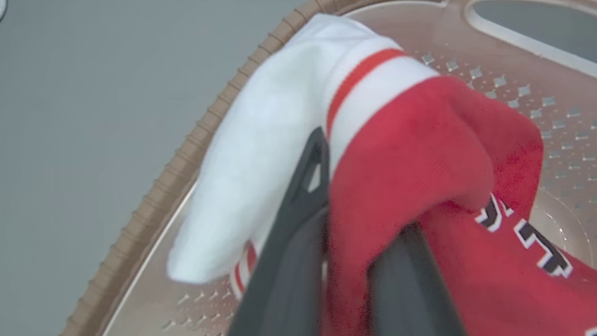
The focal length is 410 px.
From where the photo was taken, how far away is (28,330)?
323 mm

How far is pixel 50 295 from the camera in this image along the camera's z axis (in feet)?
1.067

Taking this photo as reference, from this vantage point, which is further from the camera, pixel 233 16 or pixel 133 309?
pixel 233 16

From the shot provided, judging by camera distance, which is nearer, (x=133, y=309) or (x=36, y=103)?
(x=133, y=309)

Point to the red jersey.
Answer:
[439,156]

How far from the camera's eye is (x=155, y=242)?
164 millimetres

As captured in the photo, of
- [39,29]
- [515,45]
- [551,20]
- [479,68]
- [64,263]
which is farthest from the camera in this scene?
[39,29]

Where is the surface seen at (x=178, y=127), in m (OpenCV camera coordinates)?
(-0.095, -0.033, 0.334)

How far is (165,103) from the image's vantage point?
0.341 metres

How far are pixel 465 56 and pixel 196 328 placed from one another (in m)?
0.180

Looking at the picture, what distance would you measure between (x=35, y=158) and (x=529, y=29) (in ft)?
1.349

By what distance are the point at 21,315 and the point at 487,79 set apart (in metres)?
0.354

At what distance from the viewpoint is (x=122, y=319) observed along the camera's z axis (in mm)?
167

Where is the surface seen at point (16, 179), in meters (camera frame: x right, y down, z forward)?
(-0.226, 0.007, 0.354)

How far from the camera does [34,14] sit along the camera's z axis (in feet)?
1.284

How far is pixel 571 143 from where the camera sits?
190 mm

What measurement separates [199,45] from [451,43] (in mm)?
239

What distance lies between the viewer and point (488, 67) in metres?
0.175
